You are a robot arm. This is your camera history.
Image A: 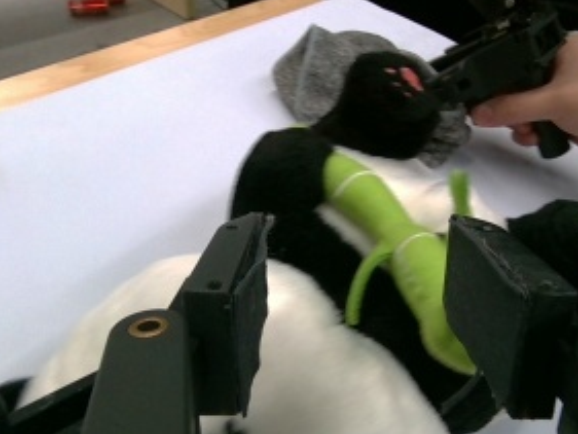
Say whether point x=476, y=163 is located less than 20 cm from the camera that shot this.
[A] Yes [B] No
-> B
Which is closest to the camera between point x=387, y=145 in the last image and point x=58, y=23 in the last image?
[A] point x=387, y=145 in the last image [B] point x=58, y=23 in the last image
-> A
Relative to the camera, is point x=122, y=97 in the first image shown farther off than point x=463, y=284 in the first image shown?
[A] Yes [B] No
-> A
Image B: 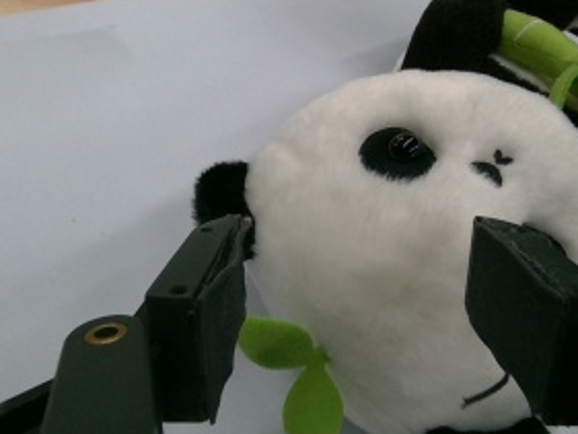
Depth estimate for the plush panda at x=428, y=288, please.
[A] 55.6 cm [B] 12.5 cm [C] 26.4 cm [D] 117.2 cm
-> B
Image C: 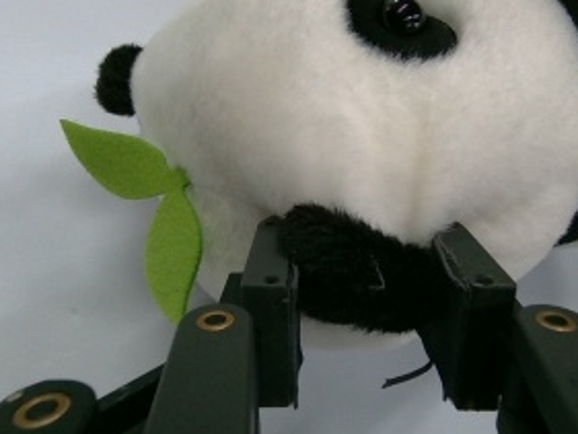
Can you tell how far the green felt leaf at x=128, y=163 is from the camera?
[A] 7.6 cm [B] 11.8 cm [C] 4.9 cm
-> B
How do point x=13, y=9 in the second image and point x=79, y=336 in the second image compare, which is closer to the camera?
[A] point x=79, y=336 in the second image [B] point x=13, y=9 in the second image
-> A
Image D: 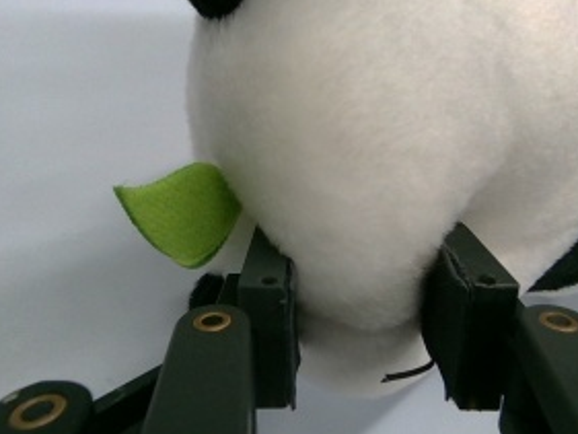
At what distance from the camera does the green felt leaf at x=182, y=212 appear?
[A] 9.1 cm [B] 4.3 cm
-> A
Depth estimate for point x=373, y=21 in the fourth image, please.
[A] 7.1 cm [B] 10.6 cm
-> A
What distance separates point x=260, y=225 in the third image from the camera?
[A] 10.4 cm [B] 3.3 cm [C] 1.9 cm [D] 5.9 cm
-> A
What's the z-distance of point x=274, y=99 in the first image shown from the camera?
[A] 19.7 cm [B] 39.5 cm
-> B
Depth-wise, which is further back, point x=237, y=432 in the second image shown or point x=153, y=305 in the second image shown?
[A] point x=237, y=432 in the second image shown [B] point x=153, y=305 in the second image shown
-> A
